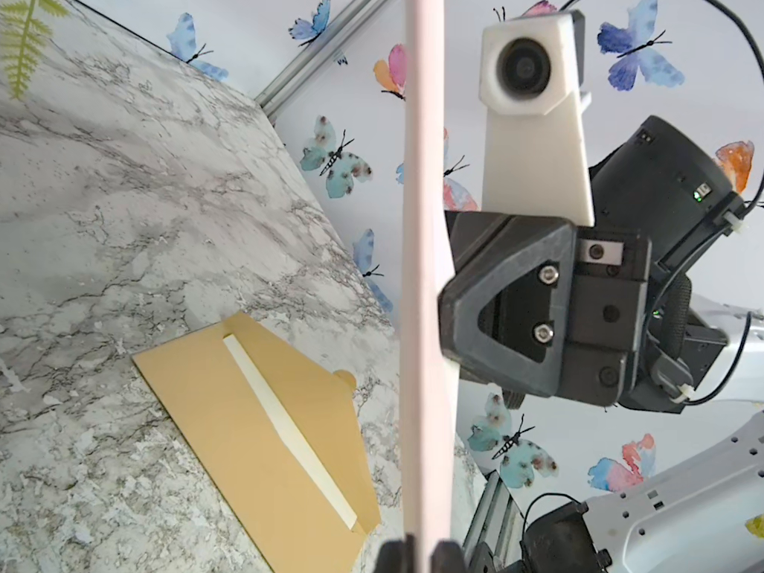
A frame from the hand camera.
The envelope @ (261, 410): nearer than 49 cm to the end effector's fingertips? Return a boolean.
true

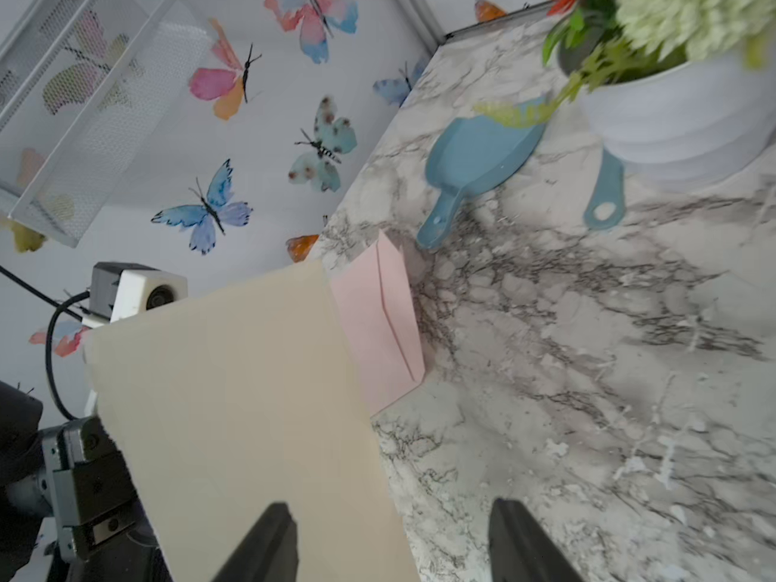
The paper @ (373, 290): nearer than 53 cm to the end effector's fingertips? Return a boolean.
true

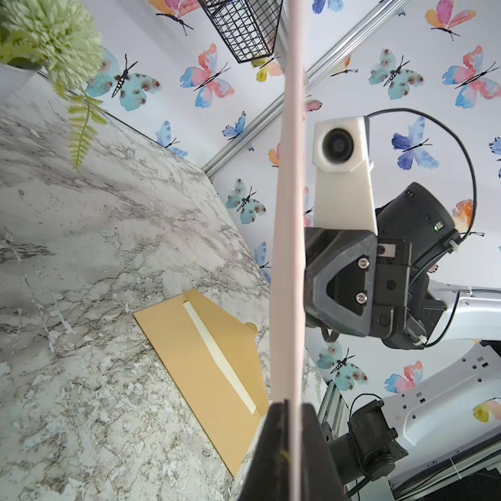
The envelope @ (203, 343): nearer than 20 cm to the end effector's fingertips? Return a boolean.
false

